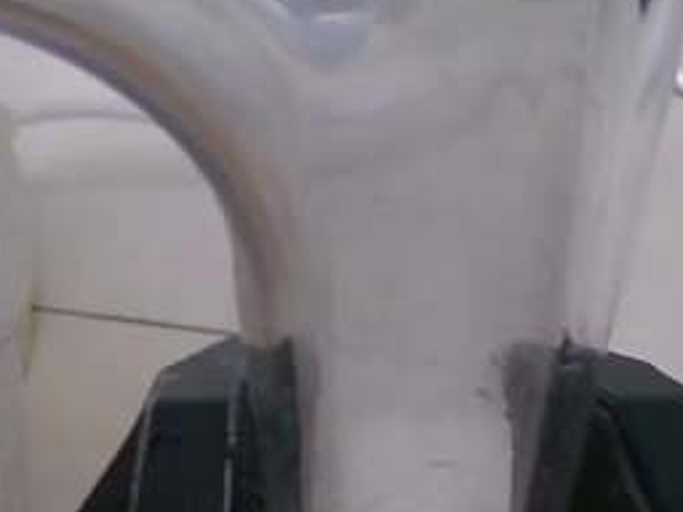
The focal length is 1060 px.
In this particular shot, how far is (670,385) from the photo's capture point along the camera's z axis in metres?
0.081

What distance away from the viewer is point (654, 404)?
0.078 m

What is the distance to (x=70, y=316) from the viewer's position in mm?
234

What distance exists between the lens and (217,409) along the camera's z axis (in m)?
0.075

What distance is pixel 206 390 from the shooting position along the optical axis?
0.077m

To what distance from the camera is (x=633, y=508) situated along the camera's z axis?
0.231 ft

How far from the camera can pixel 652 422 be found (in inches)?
2.99
